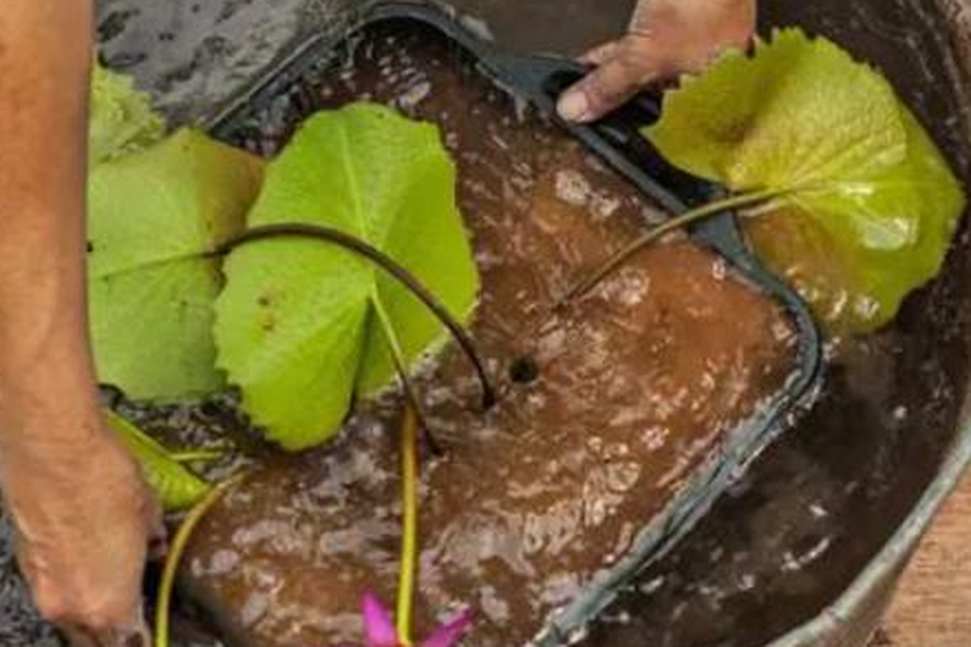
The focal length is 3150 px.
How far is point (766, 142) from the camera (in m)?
1.50
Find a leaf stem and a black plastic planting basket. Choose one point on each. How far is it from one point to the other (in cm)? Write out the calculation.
Leaf stem: at (382, 266), depth ≈ 144.0 cm
Black plastic planting basket: at (656, 186), depth ≈ 155.1 cm
Offset in the image plane ≈ 14.0 cm
Depth offset = 155.1 − 144.0 = 11.1 cm
Straight-line distance = √(offset in the image plane² + depth offset²) = √(14.0² + 11.1²) = 17.9 cm
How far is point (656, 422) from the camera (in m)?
1.49
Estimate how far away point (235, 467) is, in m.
1.48
